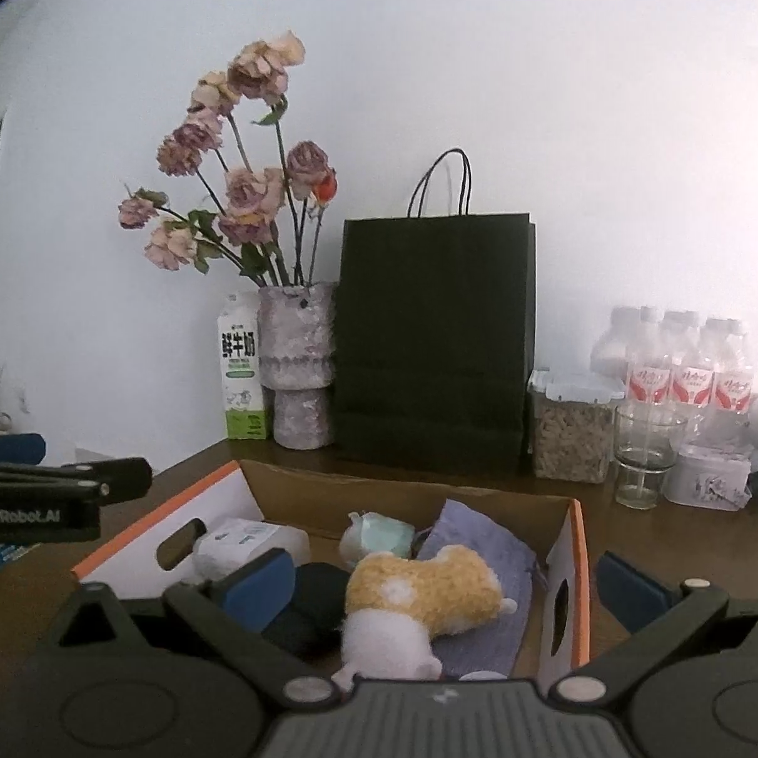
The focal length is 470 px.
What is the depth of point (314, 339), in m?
0.62
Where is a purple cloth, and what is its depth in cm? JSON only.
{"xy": [489, 647], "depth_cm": 29.4}
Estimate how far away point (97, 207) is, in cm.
77.8
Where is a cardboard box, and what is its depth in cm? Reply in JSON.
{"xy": [145, 560], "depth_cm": 30.3}
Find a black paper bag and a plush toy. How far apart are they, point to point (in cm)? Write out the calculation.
Black paper bag: at (437, 297), depth ≈ 54.9 cm
Plush toy: at (399, 602), depth ≈ 27.1 cm
Offset in the image plane ≈ 27.5 cm
Depth offset = 54.9 - 27.1 = 27.8 cm
Distance = sqrt(offset in the image plane^2 + depth offset^2) = sqrt(27.5^2 + 27.8^2) = 39.1 cm
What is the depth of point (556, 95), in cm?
51.0
